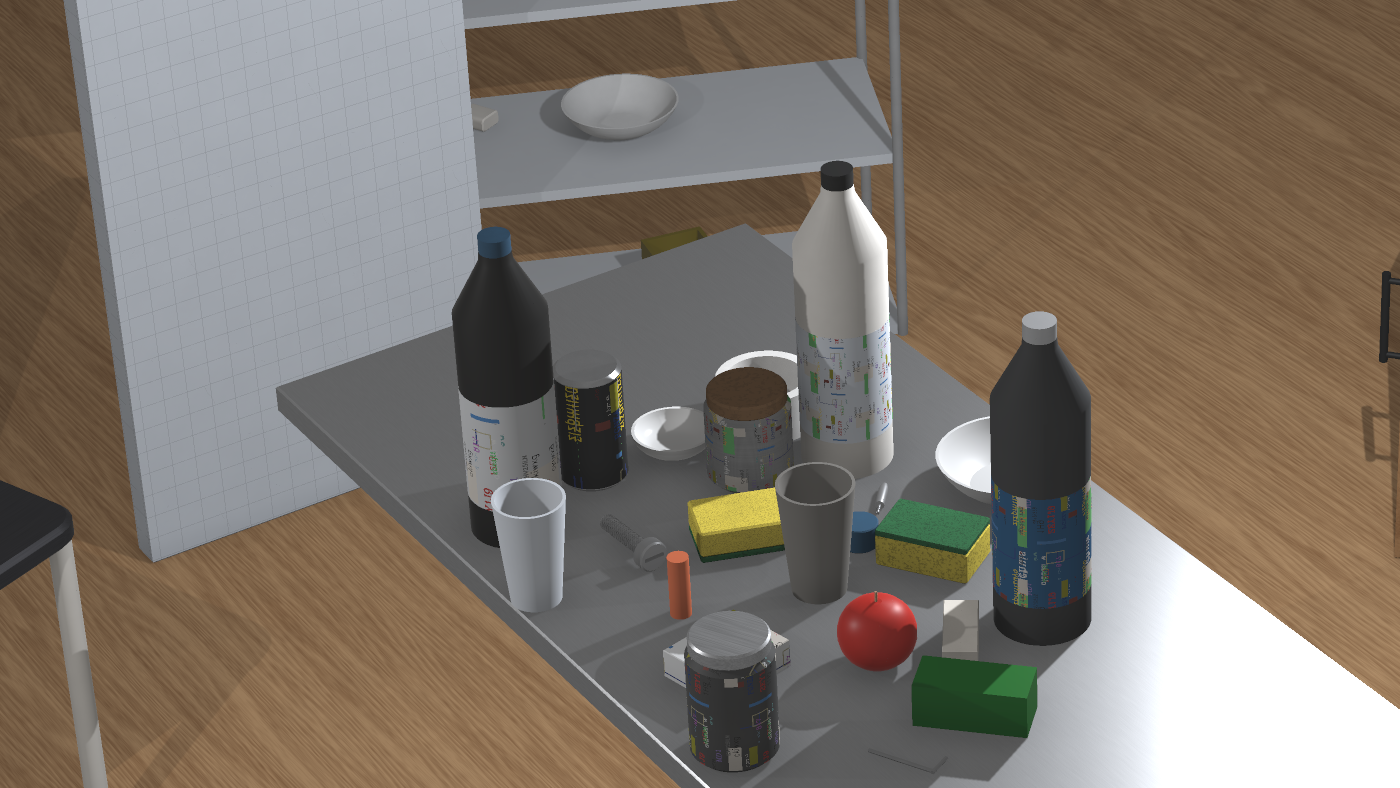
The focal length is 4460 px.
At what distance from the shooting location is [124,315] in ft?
18.357

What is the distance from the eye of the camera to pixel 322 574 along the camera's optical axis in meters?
5.750

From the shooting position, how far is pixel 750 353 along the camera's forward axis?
4328mm

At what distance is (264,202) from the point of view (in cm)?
563.5

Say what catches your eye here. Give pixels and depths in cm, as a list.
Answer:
- sponge (736, 525): 409.9 cm
- cup (816, 528): 398.8 cm

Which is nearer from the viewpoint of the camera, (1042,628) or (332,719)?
(1042,628)

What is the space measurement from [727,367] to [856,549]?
28.9 cm

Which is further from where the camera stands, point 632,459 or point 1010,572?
point 632,459

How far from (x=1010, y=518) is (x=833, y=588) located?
8.14 inches

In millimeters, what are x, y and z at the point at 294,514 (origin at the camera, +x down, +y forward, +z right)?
(159, 5874, -534)

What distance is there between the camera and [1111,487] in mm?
5834

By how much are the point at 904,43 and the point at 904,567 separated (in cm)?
294.9

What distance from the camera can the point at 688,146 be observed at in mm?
6088

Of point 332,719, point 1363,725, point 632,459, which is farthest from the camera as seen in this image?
point 332,719

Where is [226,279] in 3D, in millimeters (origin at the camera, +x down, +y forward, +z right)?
(-145, 5655, -600)

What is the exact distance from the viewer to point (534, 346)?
4042 millimetres

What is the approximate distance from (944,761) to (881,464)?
471 mm

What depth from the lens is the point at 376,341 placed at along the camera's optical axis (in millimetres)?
5826
